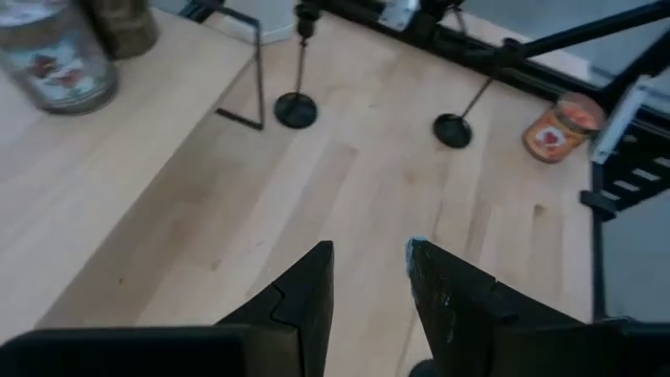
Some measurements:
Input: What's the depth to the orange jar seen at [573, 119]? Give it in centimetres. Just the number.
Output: 50.5
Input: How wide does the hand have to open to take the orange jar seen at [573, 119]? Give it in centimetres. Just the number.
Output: 7.1
